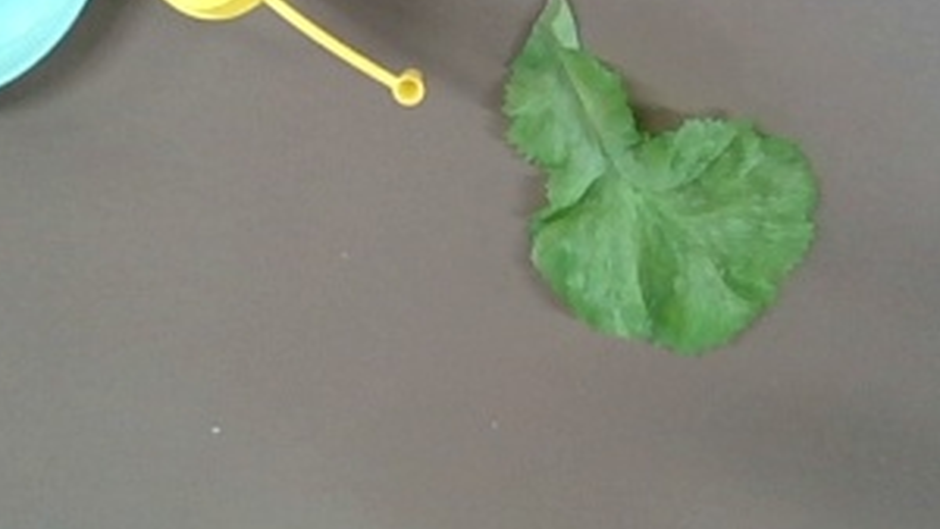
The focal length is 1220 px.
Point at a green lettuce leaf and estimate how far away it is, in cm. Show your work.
Pixel: (665, 205)
Opposite edges: (503, 113), (780, 291)
Size in pixels = √((780 − 503)² + (291 − 113)²) = 329 px
Physical size ≈ 14.6 cm
Distance = focal length × physical size / size in pixels = 1220 × 14.6 / 329 = 54.1 cm
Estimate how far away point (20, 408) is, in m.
0.59
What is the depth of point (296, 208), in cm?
55.0
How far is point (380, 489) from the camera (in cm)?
58.6
